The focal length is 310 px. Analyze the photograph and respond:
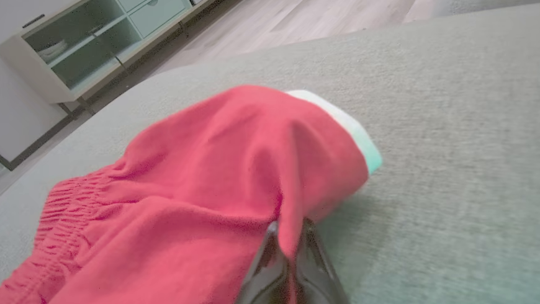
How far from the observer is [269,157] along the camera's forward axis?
9.8 centimetres

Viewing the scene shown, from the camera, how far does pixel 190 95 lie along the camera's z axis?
1.038 ft

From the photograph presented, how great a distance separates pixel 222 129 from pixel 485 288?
0.321ft

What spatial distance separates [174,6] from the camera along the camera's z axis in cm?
212.0

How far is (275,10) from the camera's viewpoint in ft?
6.46

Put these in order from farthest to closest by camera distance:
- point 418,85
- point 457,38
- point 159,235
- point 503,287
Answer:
point 457,38, point 418,85, point 159,235, point 503,287

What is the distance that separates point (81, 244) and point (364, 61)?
19.9 centimetres

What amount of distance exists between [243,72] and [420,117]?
0.20m

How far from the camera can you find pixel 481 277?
0.266 feet

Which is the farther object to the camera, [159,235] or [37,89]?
[37,89]

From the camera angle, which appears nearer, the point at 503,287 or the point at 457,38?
the point at 503,287

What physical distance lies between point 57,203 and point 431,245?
173 millimetres

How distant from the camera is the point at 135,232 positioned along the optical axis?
0.10 m

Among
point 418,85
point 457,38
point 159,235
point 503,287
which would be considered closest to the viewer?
point 503,287

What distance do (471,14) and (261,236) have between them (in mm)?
232

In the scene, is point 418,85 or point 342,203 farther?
point 418,85

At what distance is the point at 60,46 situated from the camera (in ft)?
5.65

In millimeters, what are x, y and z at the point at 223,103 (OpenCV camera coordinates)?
(-18, -18, 127)

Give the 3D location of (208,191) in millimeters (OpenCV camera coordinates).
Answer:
(-23, 15, 114)

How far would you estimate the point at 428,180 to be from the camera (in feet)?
0.38

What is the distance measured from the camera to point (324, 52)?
0.886 ft

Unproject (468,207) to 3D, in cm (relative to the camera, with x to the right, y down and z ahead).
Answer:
(6.9, 1.9, 9.9)

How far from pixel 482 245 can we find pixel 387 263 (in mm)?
29
